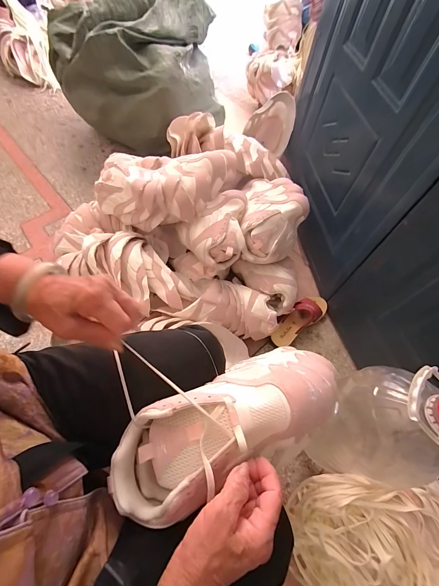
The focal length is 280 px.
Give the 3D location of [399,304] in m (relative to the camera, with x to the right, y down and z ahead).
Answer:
(0.395, 0.025, 0.604)

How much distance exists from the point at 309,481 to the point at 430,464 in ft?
0.730

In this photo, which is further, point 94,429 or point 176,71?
point 176,71

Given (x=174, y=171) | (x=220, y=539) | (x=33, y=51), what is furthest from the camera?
(x=33, y=51)

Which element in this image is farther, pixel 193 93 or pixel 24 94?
pixel 24 94

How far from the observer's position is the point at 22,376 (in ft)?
1.025

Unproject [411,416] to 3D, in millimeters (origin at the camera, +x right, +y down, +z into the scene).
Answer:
(269, 172, 386)

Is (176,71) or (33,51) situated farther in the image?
(33,51)

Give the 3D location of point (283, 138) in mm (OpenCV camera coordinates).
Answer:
(232, -562, 998)

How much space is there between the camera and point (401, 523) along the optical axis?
19.16 inches

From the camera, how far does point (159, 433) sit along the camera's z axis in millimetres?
315

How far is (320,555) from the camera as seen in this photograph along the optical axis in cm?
47.4

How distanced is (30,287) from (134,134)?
888mm

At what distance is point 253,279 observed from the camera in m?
0.814

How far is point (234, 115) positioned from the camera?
1.296 m

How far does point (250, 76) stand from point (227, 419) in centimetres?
150.4

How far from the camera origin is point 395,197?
572 millimetres

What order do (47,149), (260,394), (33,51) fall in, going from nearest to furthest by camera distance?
(260,394), (47,149), (33,51)

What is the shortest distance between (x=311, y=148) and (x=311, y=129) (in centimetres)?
5.3

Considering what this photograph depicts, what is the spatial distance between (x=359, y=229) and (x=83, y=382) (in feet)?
2.235

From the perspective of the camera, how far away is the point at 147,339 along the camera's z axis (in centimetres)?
37.9

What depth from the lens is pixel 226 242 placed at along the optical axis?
70.6cm

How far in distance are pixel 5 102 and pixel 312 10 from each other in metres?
1.435
